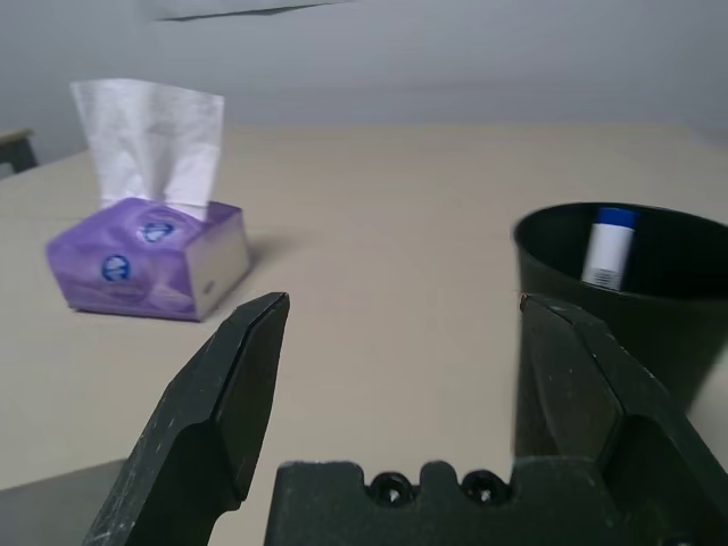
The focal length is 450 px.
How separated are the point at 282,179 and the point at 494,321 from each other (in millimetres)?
461

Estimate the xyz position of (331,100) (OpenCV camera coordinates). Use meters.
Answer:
(-0.089, -0.549, 1.437)

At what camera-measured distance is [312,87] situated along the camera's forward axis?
1.433 m

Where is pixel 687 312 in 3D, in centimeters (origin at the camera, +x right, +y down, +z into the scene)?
(9.6, 1.2, 13.0)

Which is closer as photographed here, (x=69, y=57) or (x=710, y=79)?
(x=710, y=79)

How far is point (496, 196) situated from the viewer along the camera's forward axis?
565 mm

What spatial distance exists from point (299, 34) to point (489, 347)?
1355 mm

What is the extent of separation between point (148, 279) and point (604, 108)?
137.6cm

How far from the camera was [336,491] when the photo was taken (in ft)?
0.200

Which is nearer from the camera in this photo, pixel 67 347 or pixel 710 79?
pixel 67 347

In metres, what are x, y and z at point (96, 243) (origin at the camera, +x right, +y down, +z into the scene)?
(-0.199, -0.021, 0.336)

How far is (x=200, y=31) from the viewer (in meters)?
1.425

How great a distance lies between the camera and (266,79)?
1451 mm

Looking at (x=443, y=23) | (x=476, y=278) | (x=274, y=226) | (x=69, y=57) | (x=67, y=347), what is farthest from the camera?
(x=69, y=57)

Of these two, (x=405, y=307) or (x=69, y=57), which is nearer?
(x=405, y=307)

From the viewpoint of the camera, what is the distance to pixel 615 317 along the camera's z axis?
0.450 ft

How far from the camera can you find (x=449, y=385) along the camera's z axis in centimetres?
26.7

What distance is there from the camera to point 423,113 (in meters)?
1.396

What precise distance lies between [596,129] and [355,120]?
75.8 cm

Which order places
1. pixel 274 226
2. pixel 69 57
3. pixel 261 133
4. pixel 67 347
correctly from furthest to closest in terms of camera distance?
pixel 69 57 > pixel 261 133 > pixel 274 226 > pixel 67 347

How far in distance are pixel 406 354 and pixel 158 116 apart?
0.260 metres

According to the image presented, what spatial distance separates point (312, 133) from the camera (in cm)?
102.1
